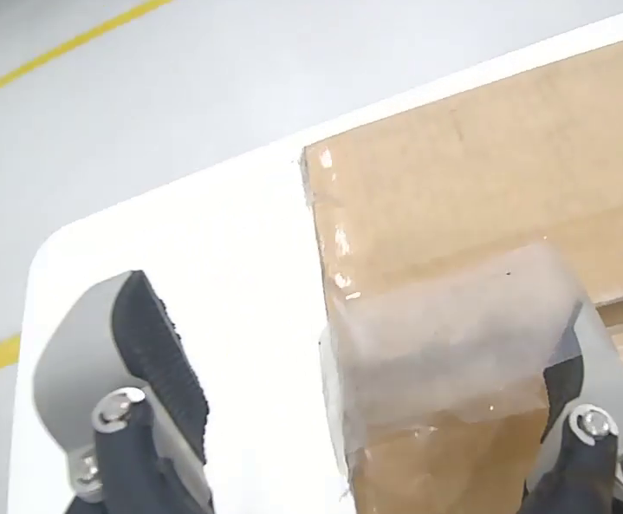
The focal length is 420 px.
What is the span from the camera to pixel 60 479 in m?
0.368

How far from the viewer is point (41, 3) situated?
2273mm

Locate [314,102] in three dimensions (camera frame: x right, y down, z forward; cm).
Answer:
(1.0, -48.6, 134.5)

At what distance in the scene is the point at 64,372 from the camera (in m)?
0.091

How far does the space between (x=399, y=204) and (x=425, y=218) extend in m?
0.013

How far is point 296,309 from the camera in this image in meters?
0.359

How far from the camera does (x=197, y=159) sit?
1.402 metres

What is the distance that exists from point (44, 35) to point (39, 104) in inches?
19.78

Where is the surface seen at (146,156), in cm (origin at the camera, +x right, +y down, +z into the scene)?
(-55.7, -33.8, 149.3)

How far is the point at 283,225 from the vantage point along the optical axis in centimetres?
40.3

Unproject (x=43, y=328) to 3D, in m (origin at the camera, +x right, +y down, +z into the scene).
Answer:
(-0.279, 0.074, 0.455)

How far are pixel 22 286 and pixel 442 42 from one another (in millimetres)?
1550

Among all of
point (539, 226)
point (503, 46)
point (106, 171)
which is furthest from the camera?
point (106, 171)

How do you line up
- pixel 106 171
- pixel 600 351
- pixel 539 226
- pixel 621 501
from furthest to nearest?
pixel 106 171 → pixel 539 226 → pixel 600 351 → pixel 621 501

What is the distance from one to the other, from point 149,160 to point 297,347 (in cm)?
131.2

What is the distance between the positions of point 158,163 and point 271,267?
1.208 m

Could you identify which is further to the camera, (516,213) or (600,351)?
(516,213)

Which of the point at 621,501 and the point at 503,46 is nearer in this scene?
the point at 621,501

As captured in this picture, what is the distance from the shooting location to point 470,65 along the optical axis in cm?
121.1

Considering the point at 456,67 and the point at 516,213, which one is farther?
the point at 456,67

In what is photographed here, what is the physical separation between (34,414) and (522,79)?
486 mm

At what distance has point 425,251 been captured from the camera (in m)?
0.163

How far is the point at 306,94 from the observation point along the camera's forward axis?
137.3 centimetres
